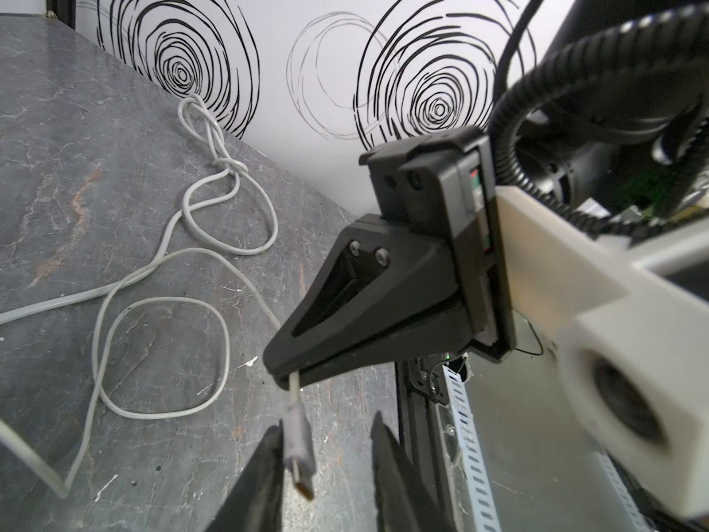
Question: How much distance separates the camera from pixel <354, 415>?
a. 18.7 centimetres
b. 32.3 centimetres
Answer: b

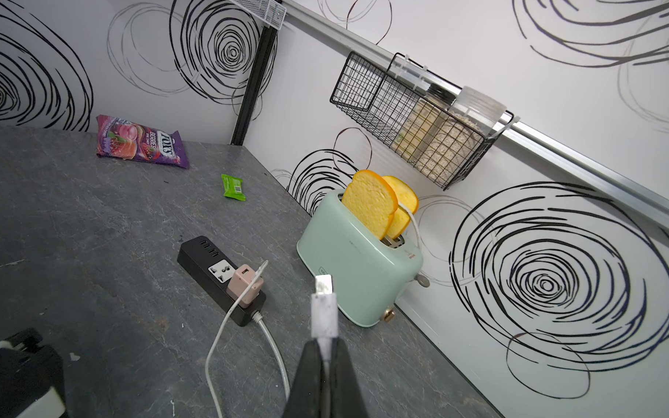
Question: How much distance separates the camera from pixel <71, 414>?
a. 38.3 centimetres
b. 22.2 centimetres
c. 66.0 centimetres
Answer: b

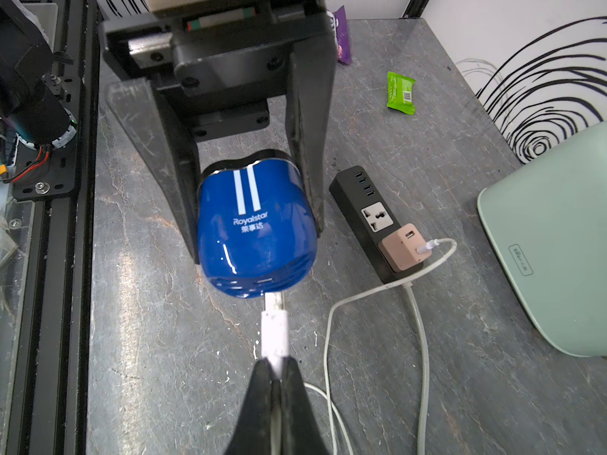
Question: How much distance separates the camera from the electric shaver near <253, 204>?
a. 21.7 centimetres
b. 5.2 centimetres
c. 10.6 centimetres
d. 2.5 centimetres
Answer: c

